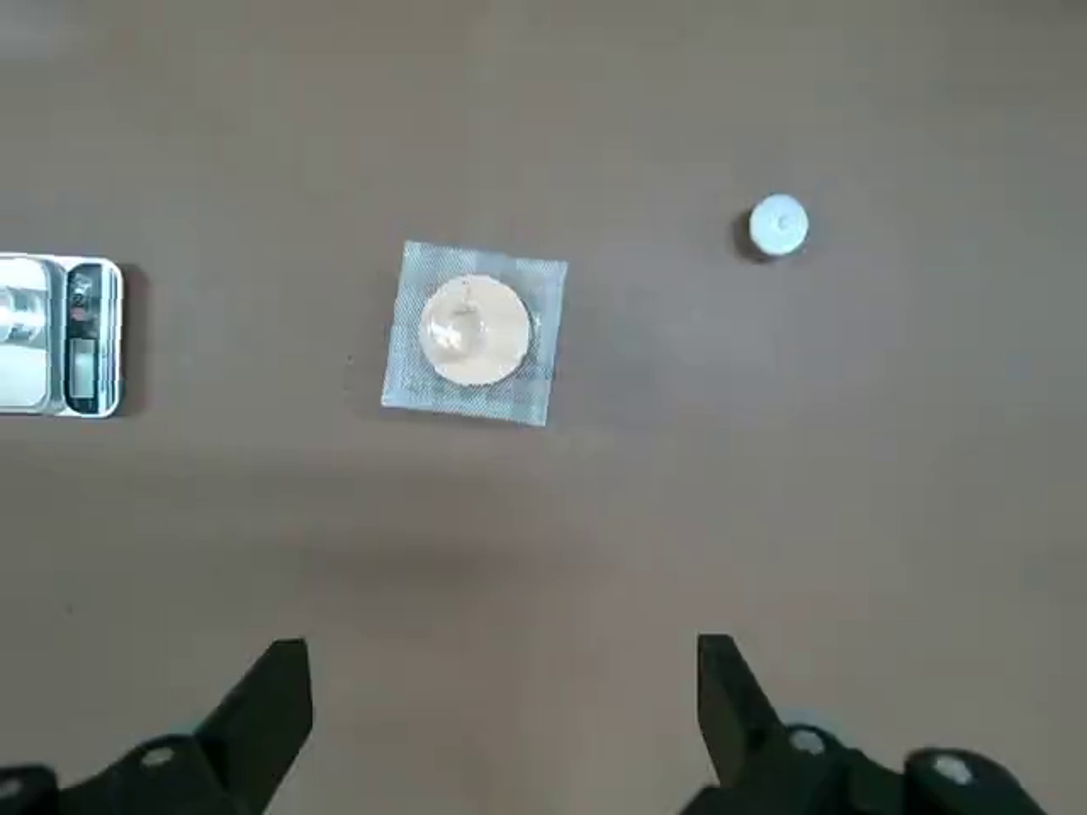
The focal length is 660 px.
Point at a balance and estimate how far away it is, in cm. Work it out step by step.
Location: (63, 333)
Endpoints: (60, 414), (63, 256)
Span in the image = sqrt((63 - 60)^2 + (414 - 256)^2) = 158 px
Actual span: about 14.8 cm
Distance from the camera = focal length * actual span / span in the image = 660 * 14.8 / 158 = 61.8 cm
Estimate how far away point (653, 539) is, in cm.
63.3
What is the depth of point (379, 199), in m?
0.62
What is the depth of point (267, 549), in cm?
63.9
